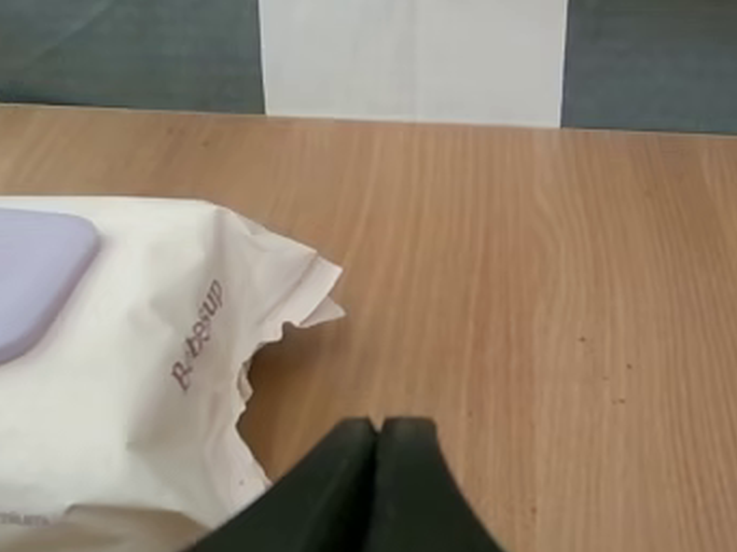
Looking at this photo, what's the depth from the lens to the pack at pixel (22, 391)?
Around 0.208m.
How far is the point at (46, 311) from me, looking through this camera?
Around 0.222m.
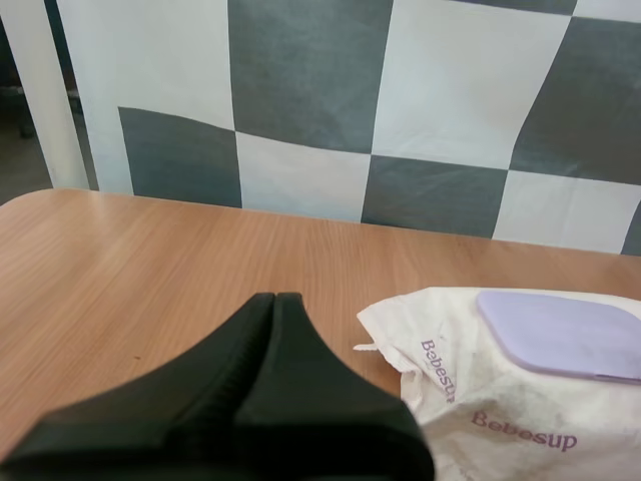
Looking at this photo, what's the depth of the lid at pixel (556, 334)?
Around 0.217m.
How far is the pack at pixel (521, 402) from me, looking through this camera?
Around 0.193m.
